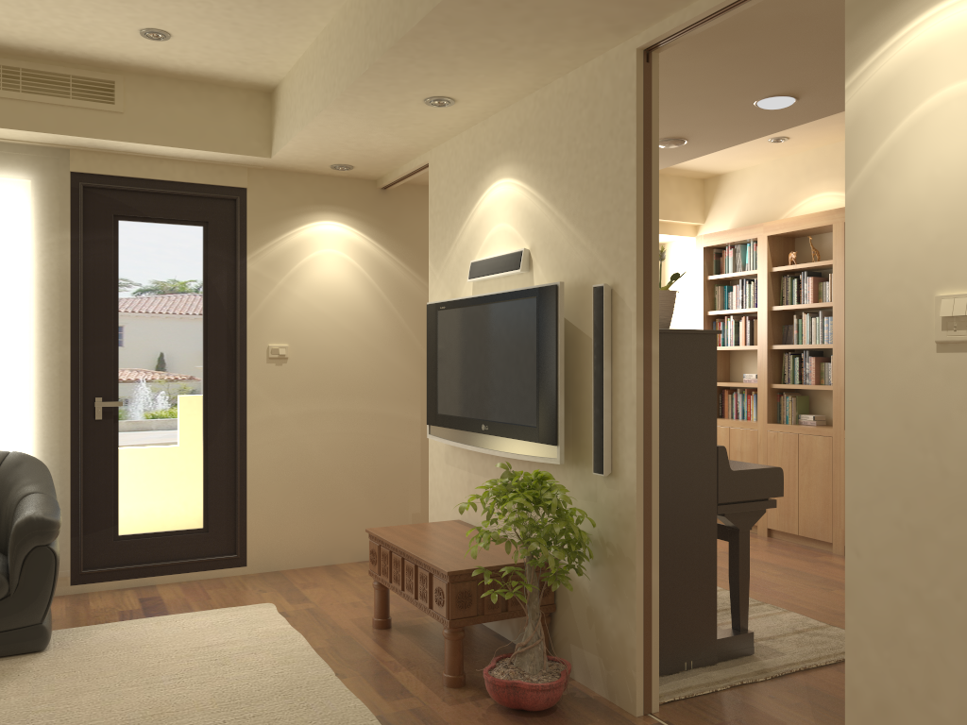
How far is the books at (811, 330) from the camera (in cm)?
636.8
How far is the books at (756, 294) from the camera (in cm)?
678.8
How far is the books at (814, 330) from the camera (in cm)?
629.7
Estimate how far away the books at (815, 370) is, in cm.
632.6
